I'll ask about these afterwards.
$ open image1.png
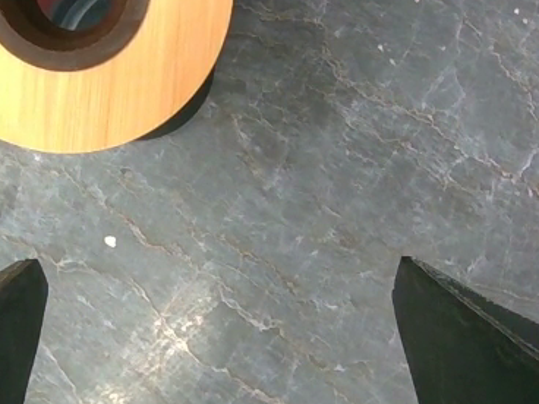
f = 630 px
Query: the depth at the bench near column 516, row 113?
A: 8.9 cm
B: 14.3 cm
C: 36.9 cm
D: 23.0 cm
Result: C
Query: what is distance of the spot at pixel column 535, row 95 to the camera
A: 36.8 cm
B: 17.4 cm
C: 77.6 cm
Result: A
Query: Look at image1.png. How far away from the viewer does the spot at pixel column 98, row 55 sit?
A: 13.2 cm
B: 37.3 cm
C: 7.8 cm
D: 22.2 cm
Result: D
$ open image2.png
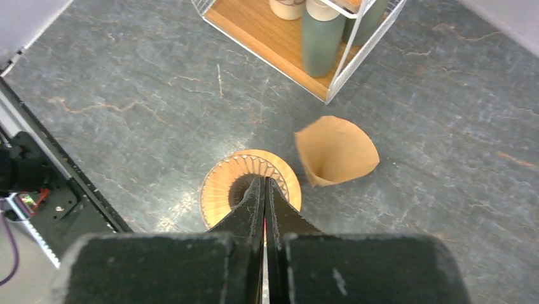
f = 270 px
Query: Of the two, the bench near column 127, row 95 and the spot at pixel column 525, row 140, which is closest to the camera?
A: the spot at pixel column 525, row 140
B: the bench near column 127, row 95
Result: A
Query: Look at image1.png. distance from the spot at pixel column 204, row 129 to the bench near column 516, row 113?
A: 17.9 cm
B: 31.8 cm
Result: A
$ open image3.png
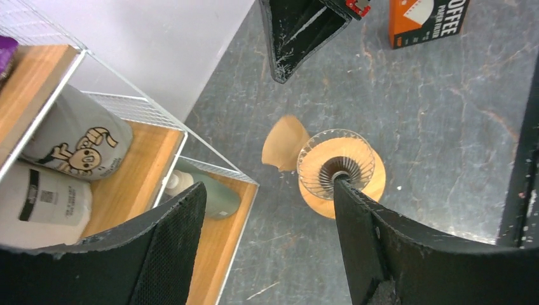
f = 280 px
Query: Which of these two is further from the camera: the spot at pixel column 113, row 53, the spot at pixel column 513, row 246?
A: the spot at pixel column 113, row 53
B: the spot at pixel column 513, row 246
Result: A
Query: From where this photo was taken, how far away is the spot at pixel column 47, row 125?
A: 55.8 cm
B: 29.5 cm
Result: B
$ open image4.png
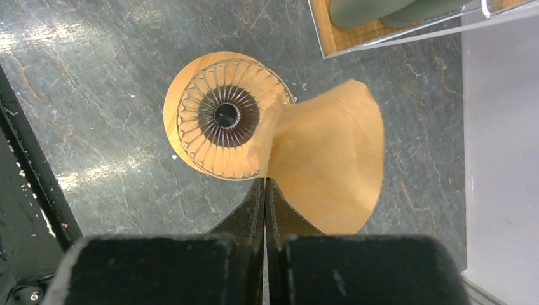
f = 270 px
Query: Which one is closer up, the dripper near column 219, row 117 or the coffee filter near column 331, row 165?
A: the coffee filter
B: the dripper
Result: A
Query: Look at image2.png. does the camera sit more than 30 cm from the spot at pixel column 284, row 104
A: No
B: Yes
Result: B
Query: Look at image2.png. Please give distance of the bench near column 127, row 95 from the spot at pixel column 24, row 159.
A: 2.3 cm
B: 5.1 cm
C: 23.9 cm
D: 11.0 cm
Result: C
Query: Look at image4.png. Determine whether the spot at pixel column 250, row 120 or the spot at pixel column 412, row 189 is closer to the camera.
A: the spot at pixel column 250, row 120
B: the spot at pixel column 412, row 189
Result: A
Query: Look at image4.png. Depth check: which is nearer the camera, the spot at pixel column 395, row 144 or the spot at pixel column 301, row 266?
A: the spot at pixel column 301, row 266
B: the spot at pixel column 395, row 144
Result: A
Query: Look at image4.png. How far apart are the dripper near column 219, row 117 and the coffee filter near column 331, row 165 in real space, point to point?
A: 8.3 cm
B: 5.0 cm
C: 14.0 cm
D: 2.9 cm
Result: C
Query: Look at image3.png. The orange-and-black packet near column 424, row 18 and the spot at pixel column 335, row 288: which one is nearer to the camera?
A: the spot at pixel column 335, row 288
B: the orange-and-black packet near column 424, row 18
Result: A
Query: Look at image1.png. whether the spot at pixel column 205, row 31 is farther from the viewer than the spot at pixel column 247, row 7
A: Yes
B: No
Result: B
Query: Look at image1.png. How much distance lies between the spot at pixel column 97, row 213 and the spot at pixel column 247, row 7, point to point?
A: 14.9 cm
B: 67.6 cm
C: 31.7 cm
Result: A
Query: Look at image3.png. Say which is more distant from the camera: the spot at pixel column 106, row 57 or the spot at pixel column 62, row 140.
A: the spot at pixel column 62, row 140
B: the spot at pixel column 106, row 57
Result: B
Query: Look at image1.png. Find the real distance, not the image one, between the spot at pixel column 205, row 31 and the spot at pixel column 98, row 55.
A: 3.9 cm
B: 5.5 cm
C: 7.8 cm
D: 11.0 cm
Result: A
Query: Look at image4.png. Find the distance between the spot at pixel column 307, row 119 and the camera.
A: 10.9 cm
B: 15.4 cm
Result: B
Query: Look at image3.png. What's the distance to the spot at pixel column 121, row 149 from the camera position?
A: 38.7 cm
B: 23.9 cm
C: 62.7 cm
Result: A
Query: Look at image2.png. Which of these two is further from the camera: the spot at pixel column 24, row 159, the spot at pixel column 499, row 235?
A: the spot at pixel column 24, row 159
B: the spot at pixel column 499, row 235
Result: A
